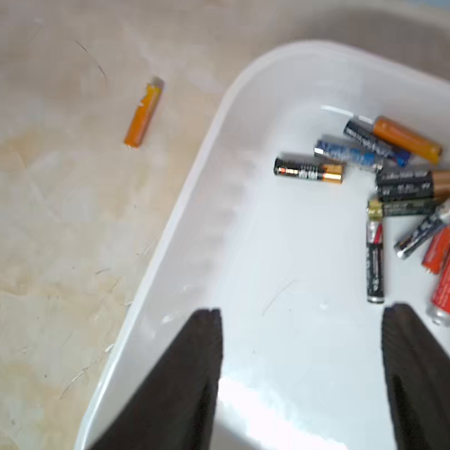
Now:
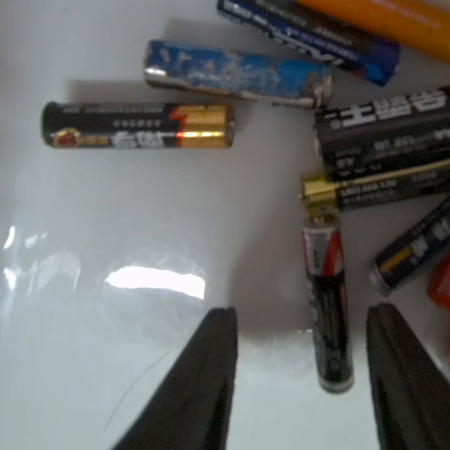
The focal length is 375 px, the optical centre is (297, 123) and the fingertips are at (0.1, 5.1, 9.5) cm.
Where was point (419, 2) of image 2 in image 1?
[419, 137]
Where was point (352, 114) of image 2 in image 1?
[390, 174]
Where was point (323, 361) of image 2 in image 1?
[370, 286]
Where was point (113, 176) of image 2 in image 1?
[296, 190]
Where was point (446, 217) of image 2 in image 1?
[427, 222]
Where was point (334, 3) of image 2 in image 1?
[386, 134]
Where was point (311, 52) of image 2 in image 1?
[376, 150]
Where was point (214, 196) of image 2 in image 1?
[333, 205]
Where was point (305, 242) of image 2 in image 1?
[367, 228]
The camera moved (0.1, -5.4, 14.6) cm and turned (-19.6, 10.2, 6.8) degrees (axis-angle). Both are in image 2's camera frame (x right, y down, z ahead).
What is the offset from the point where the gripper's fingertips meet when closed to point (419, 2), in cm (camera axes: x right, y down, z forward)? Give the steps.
In image 1: (419, 137)
Lens distortion: small
With the camera's turn undone = (419, 137) rotated by (19.6, -10.2, -6.8) degrees = (345, -4)
Parallax in x = 345 - 419 = -74 px
Pixels from centre = 345 - 297 = 48 px
Depth = (focal length · move right - pixels from centre · move ahead) / parallax = (375 · 0.1 - 48 · 14.6) / (-74) = (37.5 - 700.8) / (-74) = -663.3 / (-74) = 9.0 cm
Right of the camera ≈ 2.9 cm
Down from the camera ≈ -2.7 cm
Offset = (right, down, depth) - fingertips = (2.9, -2.7, 9.0) - (0.1, 5.1, 9.5) = (2.8, -7.8, -0.5) cm
Is that point where the fingertips would close? no
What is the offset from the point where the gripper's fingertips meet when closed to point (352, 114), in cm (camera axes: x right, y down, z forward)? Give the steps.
In image 1: (390, 174)
Lens distortion: small, but non-square pixels can throw off triangulation
Depth ≈ 8.9 cm
Right of the camera = (x - centre x) · depth / focal length = (352 - 297) · 8.9 / 375 = 1.3 cm
Down from the camera = (y - centre y) · depth / focal length = (114 - 123) · 8.9 / 375 = -0.2 cm
Offset = (right, down, depth) - fingertips = (1.3, -0.2, 8.9) - (0.1, 5.1, 9.5) = (1.2, -5.3, -0.6) cm
Is that point where the fingertips would close? no
